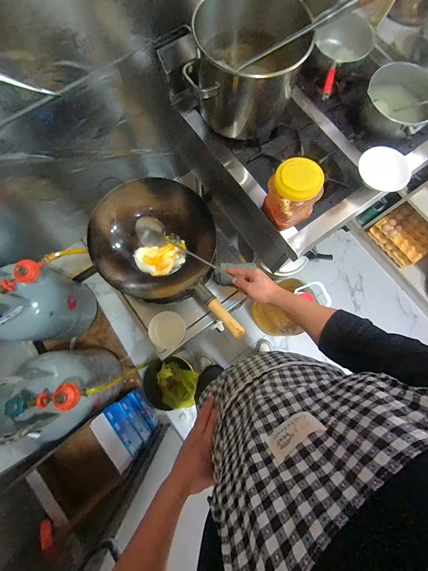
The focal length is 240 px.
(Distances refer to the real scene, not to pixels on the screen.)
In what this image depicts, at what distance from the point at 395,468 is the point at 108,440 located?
0.940m

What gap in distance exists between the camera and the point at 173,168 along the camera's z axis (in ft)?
3.788

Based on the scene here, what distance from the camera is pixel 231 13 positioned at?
0.589 meters

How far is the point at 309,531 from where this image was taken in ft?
0.603

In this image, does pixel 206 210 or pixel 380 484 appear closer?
pixel 380 484

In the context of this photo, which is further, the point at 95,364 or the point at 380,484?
the point at 95,364

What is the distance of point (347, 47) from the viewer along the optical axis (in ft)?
2.584

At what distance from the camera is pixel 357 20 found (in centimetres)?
72.6

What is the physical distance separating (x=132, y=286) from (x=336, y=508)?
2.300ft

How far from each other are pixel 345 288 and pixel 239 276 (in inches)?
47.91

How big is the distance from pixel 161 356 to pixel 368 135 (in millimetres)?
971

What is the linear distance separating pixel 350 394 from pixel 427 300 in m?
1.629

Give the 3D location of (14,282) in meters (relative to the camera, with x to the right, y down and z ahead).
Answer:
(-0.750, -0.012, 0.912)

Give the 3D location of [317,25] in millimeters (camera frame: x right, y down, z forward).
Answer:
(241, -606, 566)

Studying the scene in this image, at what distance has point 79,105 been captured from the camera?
0.731 m

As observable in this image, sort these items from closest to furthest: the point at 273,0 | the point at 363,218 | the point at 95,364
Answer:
the point at 273,0
the point at 95,364
the point at 363,218

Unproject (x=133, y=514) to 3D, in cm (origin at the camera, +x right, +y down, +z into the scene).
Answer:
(-19.4, 55.1, 58.3)

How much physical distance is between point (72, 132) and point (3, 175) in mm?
345

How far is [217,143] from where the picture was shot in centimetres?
77.5

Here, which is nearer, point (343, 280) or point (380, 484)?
point (380, 484)

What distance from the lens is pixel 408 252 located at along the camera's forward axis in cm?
138.1

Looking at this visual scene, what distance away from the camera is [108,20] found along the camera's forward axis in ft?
2.402

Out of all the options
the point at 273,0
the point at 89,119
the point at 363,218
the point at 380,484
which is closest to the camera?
the point at 380,484
